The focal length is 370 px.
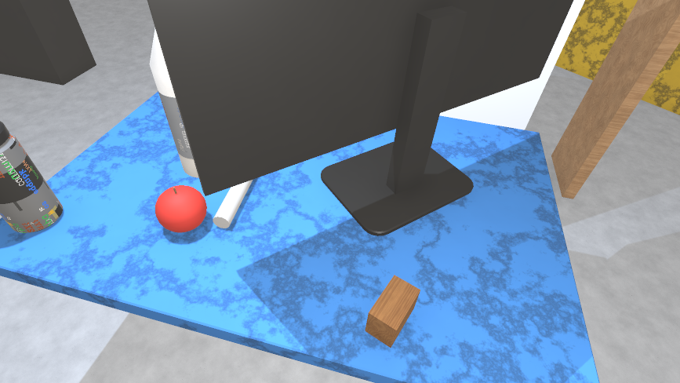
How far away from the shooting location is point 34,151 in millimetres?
1571

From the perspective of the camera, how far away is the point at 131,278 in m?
0.48

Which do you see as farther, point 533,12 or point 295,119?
point 533,12

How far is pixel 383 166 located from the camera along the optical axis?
2.117 ft

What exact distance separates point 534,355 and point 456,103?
14.21 inches

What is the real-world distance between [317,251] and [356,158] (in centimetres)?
20.6

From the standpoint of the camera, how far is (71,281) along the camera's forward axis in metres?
0.47

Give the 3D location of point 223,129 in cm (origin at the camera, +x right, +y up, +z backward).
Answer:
(-12.0, 6.3, -38.2)

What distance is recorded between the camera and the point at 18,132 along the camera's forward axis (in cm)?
166.3

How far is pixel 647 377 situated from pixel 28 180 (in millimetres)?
1444

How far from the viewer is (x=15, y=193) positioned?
472 mm

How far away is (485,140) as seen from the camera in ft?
2.41

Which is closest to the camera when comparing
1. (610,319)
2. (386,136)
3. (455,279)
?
(455,279)

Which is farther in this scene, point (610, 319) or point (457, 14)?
point (610, 319)

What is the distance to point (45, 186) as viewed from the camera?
20.07 inches

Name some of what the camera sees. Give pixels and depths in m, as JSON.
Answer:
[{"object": "monitor", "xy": [346, 82], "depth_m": 0.433}, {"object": "block", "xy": [391, 311], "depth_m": 0.414}]

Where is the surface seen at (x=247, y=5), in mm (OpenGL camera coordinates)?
(-80, 161, -319)

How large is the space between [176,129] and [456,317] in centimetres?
47.2
